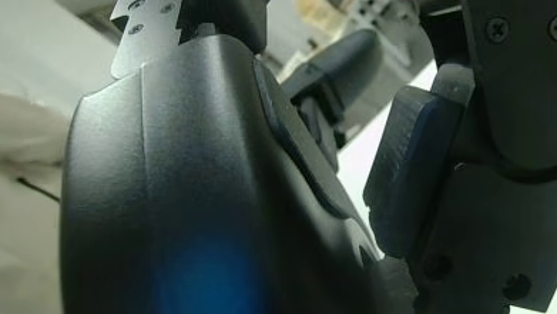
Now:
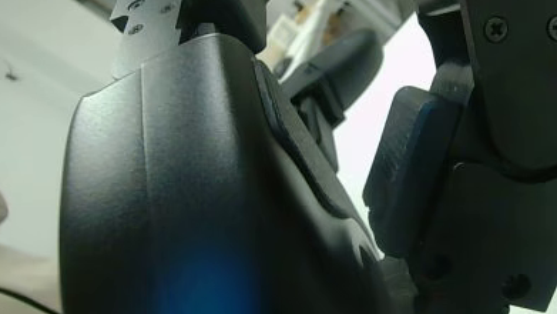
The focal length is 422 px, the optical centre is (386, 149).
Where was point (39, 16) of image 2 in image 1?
[59, 44]
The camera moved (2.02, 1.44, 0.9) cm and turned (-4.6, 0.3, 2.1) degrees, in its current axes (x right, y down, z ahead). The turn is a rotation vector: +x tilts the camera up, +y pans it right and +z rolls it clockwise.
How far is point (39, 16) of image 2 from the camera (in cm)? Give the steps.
Match in image 1: (59, 44)
Lens distortion: small
Corrected for the turn = (59, 44) rotated by (4.6, -0.3, -2.1) degrees = (44, 19)
Shift in x = 44 - 39 = 5 px, too small to triangulate
Depth by eye ≈ 208.9 cm
